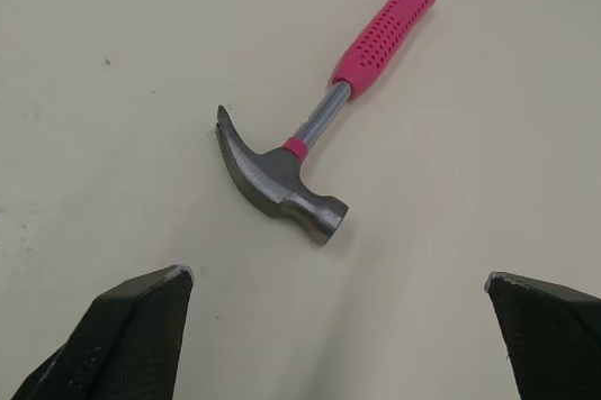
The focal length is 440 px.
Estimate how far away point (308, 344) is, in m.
0.177
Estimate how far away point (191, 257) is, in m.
0.180
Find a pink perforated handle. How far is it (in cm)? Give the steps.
Pixel: (371, 51)
Edges: (369, 22), (398, 45)
Apparent size = sqrt((398 - 369)^2 + (45 - 22)^2) = 37 px
True size ≈ 2.0 cm
Distance = focal length * true size / apparent size = 440 * 2.0 / 37 = 23.8 cm
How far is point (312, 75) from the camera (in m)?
0.230
